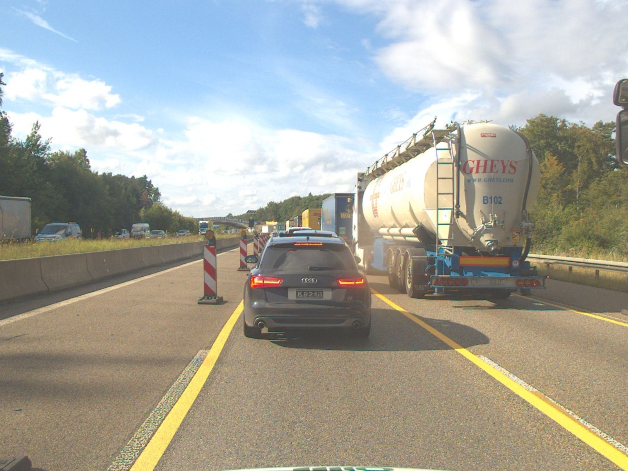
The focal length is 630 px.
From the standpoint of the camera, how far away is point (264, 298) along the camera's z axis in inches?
333

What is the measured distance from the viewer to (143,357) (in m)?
7.66

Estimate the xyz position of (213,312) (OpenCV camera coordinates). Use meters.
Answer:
(-1.92, 1.40, 12.14)

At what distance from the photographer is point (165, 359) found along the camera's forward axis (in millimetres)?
7479

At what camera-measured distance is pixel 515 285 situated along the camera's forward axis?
13.2m

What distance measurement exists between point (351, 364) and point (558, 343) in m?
3.52

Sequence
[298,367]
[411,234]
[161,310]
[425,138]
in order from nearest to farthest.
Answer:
[298,367]
[161,310]
[425,138]
[411,234]

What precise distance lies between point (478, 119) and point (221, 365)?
29.0ft

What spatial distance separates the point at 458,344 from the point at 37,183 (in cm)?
7291

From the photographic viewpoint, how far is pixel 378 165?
832 inches

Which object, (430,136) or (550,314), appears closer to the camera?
(550,314)

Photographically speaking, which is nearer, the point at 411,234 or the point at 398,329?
the point at 398,329

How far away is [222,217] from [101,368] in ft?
22.6

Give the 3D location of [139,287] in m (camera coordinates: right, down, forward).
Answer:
(-4.76, 1.34, 17.32)

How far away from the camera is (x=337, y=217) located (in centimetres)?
4232

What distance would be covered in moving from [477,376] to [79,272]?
13.9 meters

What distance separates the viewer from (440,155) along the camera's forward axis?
1315 cm

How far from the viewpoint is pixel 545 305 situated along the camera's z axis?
13.9 meters

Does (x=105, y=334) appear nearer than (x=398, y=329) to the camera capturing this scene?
Yes

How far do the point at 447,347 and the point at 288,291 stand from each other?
2272mm

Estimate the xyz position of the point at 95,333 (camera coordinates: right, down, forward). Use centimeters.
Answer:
(-328, 139, 951)

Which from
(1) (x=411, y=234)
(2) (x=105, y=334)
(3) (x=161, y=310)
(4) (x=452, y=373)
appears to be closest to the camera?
(4) (x=452, y=373)

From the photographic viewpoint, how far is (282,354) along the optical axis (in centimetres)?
801
